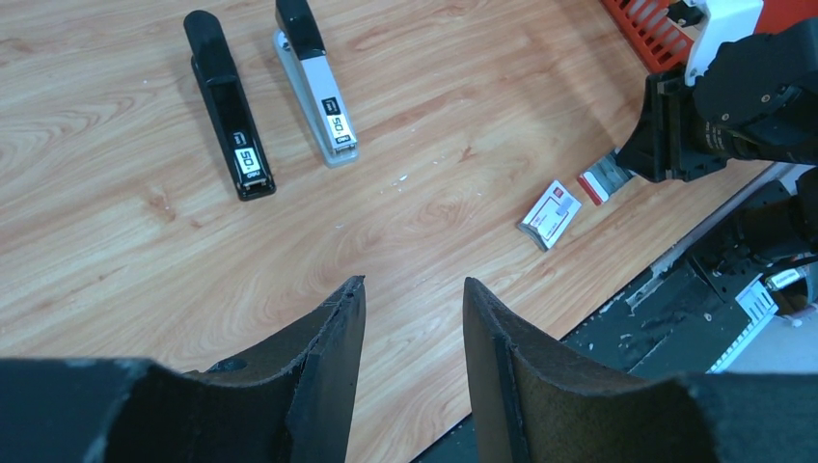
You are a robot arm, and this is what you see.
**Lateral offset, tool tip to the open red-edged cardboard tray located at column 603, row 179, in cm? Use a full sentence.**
Measured left/right from the fingertips, the open red-edged cardboard tray located at column 603, row 179 sits 20.9 centimetres to the right.

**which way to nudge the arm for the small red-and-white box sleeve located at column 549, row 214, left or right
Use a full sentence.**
To center on the small red-and-white box sleeve located at column 549, row 214, the arm must translate right.

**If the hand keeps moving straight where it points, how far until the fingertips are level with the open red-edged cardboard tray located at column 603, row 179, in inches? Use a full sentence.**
The along-axis distance from the fingertips to the open red-edged cardboard tray located at column 603, row 179 works out to 10.2 inches.

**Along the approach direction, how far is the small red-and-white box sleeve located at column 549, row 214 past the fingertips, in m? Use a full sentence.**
The remaining forward travel before the fingers are even with the small red-and-white box sleeve located at column 549, row 214 is 0.202 metres.

